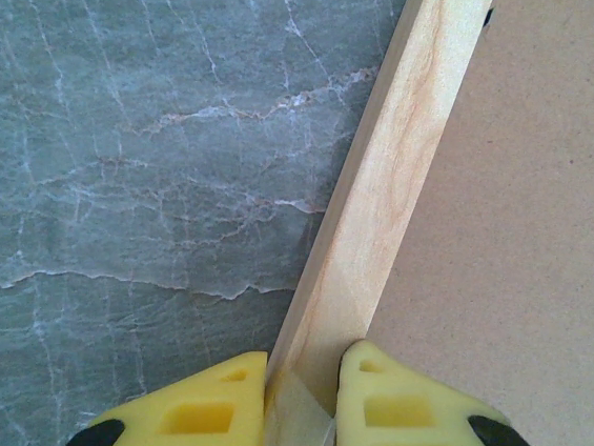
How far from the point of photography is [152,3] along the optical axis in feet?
0.303

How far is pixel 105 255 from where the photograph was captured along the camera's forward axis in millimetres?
94

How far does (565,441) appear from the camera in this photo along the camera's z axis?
0.389ft

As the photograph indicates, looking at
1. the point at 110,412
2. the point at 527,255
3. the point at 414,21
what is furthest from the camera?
the point at 527,255

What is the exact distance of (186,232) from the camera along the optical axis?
9.7 centimetres

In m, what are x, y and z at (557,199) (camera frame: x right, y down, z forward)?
(0.071, -0.006, 0.111)

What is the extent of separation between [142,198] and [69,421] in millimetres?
54

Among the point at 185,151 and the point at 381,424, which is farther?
the point at 185,151

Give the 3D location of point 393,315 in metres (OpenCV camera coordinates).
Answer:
(0.025, 0.024, 0.106)

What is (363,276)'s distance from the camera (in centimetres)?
9.3

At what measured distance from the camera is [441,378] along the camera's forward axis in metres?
0.110

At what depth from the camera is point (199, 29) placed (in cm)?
9.4

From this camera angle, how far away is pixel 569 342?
0.379 ft

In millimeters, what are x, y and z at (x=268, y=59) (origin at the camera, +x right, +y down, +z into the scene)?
(-7, -39, 98)

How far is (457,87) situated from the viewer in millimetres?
94

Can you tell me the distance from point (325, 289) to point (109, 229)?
0.051m

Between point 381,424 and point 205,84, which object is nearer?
point 381,424

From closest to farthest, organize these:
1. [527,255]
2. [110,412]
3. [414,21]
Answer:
[110,412] < [414,21] < [527,255]

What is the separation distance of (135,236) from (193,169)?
2.0 cm

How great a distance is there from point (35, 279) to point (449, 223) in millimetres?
100

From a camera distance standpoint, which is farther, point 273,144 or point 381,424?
point 273,144

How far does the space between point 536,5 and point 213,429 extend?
0.125 m

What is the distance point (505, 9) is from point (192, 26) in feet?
0.258
